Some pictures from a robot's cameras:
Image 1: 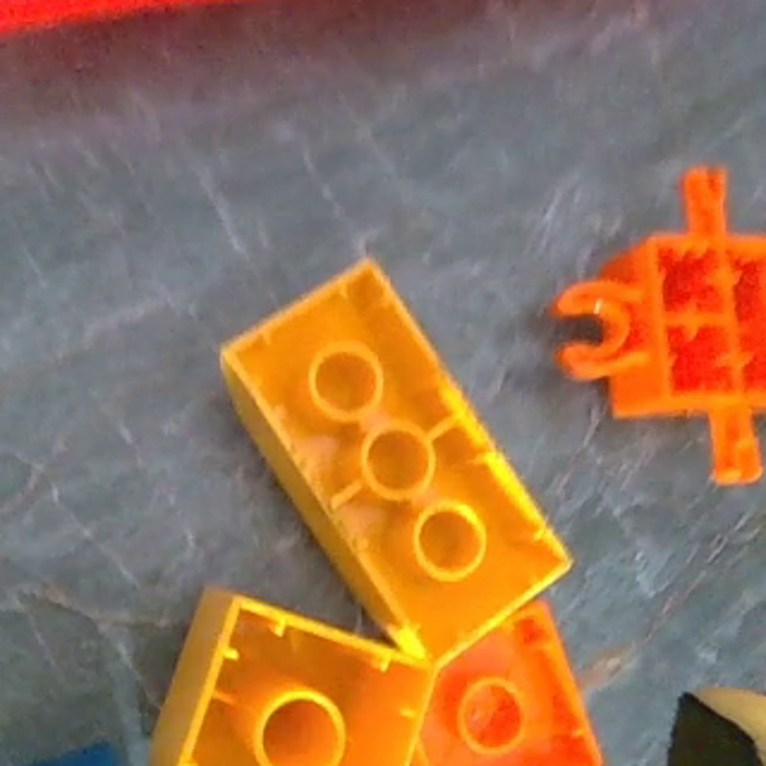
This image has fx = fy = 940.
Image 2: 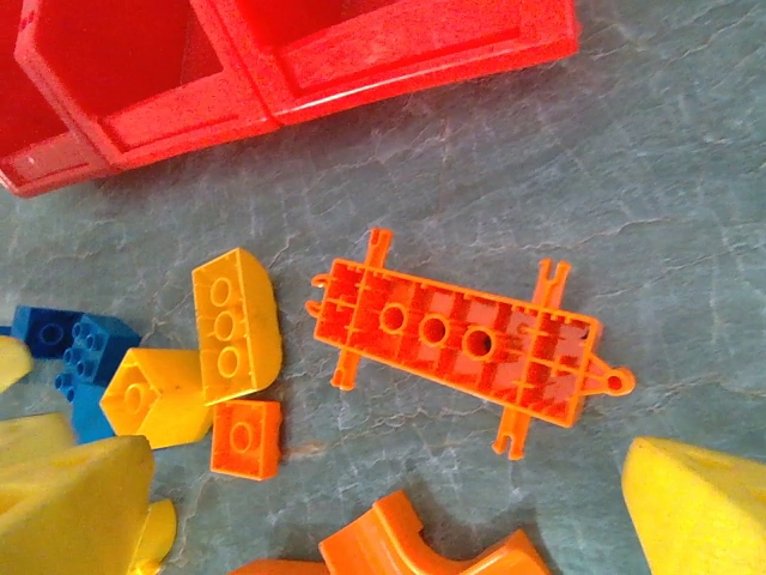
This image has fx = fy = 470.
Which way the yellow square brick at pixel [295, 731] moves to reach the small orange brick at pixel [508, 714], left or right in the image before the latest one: right.
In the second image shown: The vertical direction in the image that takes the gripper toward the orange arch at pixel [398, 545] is down.
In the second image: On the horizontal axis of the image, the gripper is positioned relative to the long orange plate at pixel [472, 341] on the left.
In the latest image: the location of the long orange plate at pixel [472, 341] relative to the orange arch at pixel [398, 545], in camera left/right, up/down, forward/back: 1in right, 3in up and 0in back
